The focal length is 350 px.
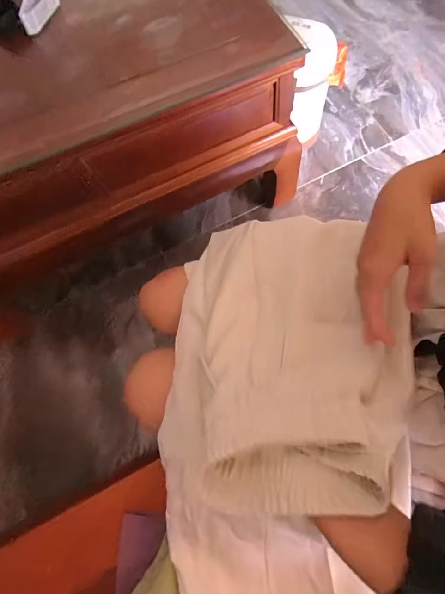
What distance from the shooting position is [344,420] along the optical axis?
0.303 meters

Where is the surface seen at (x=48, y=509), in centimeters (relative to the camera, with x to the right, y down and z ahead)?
(-32.2, 39.1, 85.0)

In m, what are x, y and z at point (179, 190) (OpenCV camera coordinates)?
(-0.081, -0.223, 0.703)

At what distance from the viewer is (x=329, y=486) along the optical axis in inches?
11.58

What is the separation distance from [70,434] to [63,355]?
0.174m

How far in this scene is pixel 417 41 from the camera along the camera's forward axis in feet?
3.522

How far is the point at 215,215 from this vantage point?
997 mm

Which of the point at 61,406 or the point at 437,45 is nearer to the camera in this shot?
the point at 61,406

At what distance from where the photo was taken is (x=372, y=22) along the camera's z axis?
3.657 feet

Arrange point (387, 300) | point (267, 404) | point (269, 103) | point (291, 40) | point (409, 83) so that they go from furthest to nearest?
1. point (409, 83)
2. point (269, 103)
3. point (291, 40)
4. point (267, 404)
5. point (387, 300)

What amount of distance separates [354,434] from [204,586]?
0.861ft

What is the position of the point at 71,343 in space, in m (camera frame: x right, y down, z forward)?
(-0.352, 0.091, 0.973)

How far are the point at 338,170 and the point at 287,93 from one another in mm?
478

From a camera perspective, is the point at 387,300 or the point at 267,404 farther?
the point at 267,404

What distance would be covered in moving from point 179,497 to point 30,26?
0.677 metres

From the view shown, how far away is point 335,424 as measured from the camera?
0.302m

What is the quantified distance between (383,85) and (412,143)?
259 mm

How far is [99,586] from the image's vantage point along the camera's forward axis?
510 mm

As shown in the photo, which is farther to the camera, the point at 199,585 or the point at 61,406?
the point at 61,406

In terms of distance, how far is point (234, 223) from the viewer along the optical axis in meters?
1.009

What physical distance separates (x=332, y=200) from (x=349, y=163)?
155 millimetres

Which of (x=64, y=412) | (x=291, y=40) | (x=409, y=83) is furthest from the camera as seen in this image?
(x=409, y=83)

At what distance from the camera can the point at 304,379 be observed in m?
0.348
